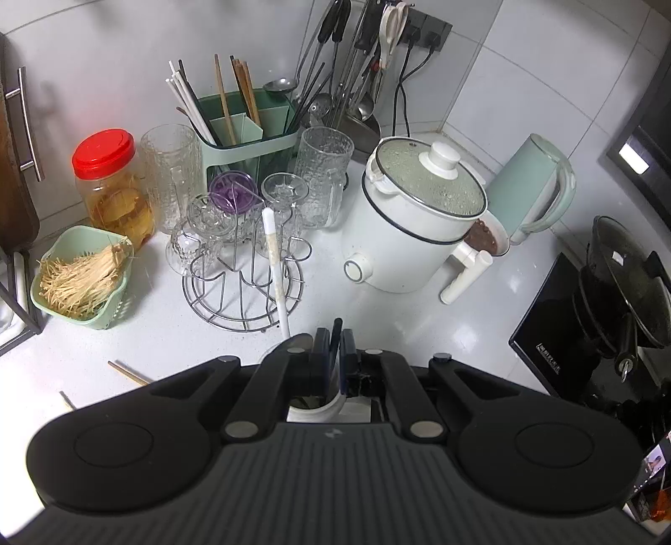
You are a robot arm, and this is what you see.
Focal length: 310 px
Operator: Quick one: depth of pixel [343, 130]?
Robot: 541 millimeters.
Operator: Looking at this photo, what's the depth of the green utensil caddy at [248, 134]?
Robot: 430 millimeters.
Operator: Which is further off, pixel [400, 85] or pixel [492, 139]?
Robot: Pixel [492, 139].
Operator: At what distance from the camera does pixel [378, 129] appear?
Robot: 602 millimeters.
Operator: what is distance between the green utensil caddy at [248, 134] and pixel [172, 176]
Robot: 133 millimeters.
